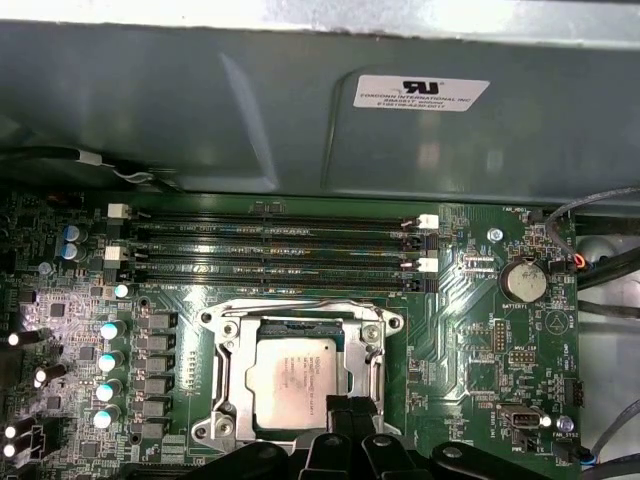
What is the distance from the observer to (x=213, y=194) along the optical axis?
20.5 cm

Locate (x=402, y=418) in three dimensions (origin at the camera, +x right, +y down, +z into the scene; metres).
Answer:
(0.041, 0.086, 0.196)

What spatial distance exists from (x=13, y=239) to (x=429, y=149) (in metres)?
0.206

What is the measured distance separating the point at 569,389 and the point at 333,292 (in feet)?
0.420

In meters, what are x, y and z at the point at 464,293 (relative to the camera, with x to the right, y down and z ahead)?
(0.074, 0.025, 0.203)

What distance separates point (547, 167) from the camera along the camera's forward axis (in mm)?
149

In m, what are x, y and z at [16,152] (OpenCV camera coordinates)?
(-0.111, -0.034, 0.143)

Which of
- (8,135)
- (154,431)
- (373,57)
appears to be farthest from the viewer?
(154,431)

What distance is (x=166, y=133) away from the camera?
13.6 cm

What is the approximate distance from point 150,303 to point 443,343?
0.490 feet

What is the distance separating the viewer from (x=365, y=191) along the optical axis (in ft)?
0.651

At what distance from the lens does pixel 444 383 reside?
19.8 cm

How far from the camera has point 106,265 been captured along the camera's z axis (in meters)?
0.181

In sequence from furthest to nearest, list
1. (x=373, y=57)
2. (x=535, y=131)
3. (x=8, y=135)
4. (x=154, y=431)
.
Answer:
(x=154, y=431) > (x=8, y=135) > (x=535, y=131) > (x=373, y=57)

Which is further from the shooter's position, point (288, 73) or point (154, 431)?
point (154, 431)

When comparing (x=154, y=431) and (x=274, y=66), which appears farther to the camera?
(x=154, y=431)

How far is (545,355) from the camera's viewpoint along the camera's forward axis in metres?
0.201

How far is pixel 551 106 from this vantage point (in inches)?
3.92

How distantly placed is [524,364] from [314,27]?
0.201 metres

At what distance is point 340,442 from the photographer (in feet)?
0.342

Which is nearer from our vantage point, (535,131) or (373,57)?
(373,57)

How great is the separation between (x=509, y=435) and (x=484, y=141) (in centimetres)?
15.3
